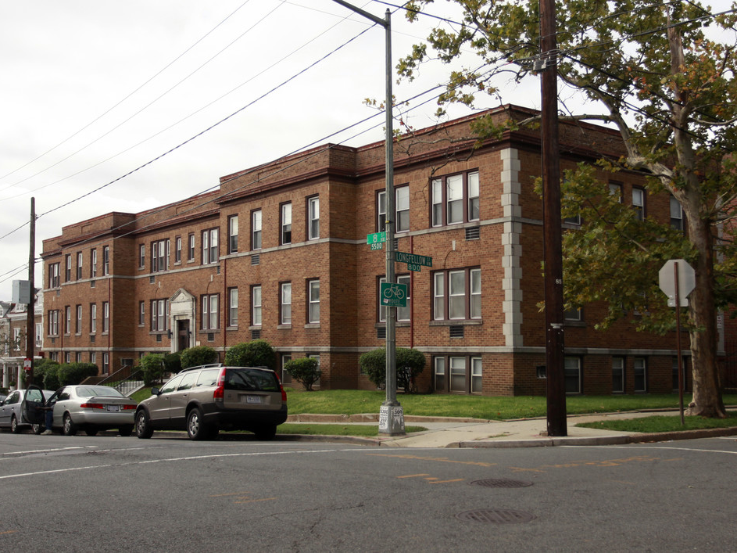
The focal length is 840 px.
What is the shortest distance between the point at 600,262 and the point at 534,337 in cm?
893

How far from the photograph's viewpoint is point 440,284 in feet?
92.7

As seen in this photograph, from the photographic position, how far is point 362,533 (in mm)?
6605

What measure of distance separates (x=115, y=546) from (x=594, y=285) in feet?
43.7

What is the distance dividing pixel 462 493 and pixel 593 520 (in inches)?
68.9

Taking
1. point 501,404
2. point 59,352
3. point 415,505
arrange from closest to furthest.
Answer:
point 415,505 → point 501,404 → point 59,352

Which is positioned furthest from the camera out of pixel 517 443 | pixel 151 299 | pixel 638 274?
pixel 151 299

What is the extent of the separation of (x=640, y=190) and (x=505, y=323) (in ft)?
27.2

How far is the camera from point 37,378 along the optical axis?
169ft

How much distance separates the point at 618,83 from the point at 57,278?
45326 millimetres

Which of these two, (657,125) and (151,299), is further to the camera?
(151,299)

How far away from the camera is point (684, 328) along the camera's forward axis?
1672 cm

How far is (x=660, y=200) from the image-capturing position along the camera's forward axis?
3051 cm

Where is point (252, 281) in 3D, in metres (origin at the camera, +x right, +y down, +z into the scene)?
(-4.89, 0.23, 35.76)

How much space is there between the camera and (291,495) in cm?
839

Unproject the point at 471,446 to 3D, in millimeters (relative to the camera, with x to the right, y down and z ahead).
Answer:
(1784, 2933, 14388)

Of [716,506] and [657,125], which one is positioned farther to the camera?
[657,125]

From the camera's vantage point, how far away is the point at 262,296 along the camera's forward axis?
115 ft

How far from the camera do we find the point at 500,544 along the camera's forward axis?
616 cm

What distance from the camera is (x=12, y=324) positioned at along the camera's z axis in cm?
6963

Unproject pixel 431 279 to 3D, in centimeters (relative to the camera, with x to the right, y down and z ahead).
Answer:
(216, 11, 2848)

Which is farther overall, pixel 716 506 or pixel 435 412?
pixel 435 412

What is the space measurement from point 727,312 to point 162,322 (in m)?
27.8
